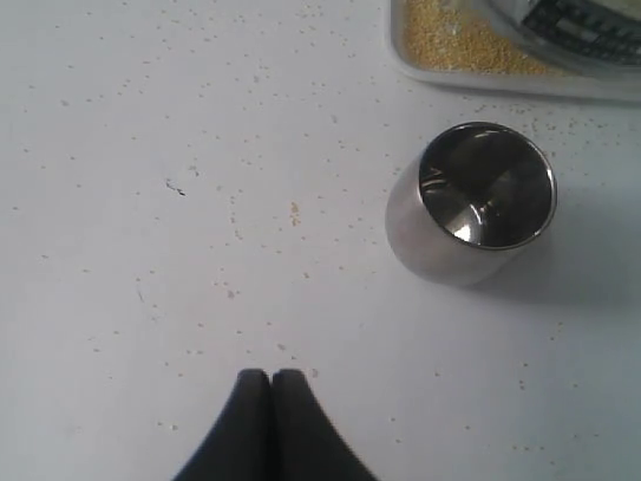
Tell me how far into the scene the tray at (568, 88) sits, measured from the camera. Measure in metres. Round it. 0.37 m
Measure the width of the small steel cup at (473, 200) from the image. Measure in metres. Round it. 0.09 m
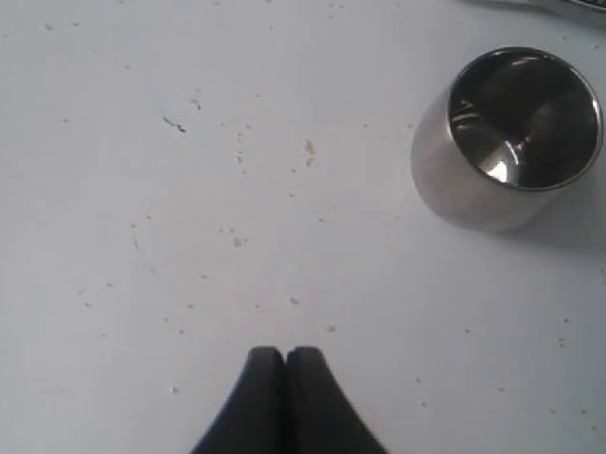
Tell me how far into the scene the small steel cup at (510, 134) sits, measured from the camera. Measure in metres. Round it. 0.33 m
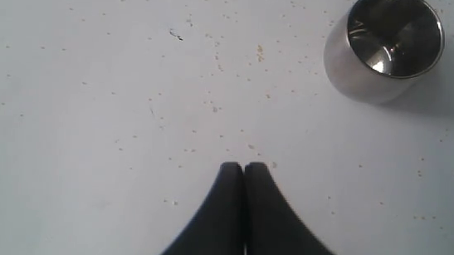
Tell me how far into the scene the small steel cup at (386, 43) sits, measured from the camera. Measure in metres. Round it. 0.34 m
